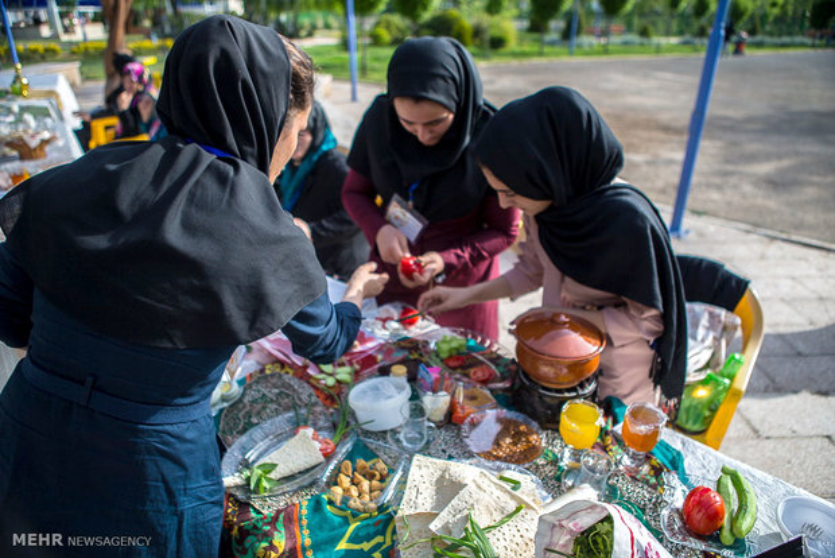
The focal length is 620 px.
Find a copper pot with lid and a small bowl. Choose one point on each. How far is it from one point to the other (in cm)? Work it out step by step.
Copper pot with lid: at (558, 348), depth: about 130.7 cm
Small bowl: at (496, 429), depth: about 137.7 cm
Offset across the image: about 22.2 cm
Depth offset = 137.7 - 130.7 = 7.0 cm
Distance = sqrt(offset across the image^2 + depth offset^2) = sqrt(22.2^2 + 7.0^2) = 23.3 cm
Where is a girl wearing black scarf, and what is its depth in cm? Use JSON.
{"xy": [586, 239], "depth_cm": 154.0}
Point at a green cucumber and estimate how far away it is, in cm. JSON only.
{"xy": [745, 503], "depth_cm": 113.6}
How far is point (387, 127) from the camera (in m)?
1.957
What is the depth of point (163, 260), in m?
0.927
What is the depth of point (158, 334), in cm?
95.7
